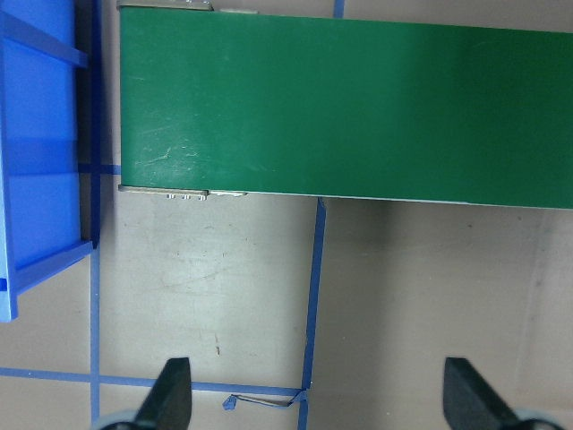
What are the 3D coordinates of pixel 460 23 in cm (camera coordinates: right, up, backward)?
(17.2, 19.3, -41.4)

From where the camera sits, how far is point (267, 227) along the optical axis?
0.45 m

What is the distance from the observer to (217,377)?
1.544ft

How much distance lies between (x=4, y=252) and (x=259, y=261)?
231mm

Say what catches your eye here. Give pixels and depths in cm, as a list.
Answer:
- brown paper (402, 287): 45.6 cm

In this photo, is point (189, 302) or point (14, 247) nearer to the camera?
point (14, 247)

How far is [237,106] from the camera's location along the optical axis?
36.0 cm

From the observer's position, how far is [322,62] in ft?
1.16

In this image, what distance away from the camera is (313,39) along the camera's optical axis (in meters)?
0.35

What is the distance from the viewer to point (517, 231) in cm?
44.6

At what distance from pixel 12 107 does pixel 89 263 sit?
18.9 cm

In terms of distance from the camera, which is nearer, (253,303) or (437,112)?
(437,112)

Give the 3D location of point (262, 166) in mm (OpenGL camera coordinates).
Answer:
(-23, 45, -367)

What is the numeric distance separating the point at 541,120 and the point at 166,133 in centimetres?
32.7

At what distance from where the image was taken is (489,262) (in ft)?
1.48

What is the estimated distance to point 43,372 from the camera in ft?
1.54

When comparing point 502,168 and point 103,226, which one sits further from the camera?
point 103,226

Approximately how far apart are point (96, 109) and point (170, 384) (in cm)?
37.7
